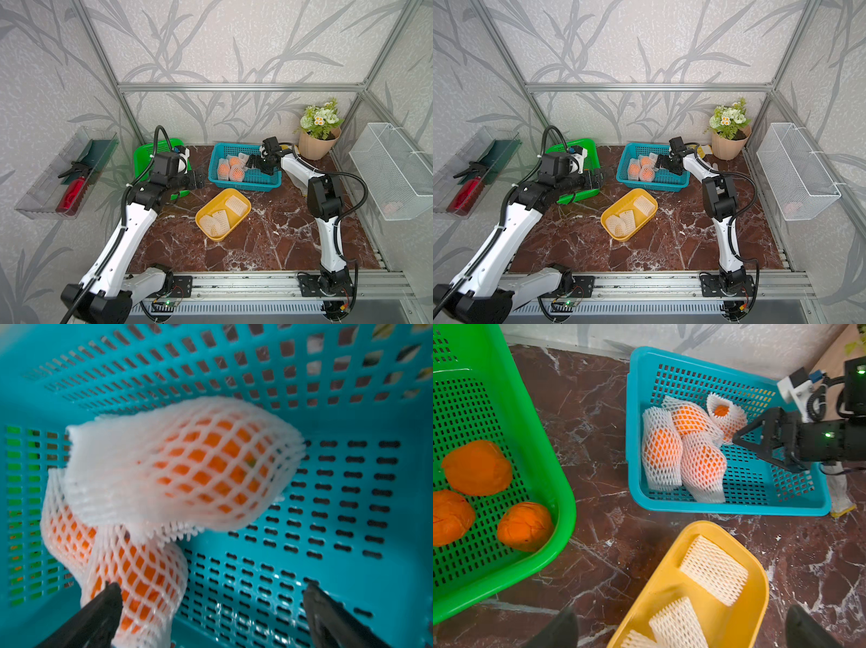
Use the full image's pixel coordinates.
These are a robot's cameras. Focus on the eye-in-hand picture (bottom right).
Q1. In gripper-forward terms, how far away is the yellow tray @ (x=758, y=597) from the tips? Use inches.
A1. 7.3 in

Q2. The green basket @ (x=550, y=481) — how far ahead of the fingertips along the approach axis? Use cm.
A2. 19.0 cm

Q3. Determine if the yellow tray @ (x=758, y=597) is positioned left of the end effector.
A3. No

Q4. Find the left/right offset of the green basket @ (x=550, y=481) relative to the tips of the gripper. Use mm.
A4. Left by 155 mm

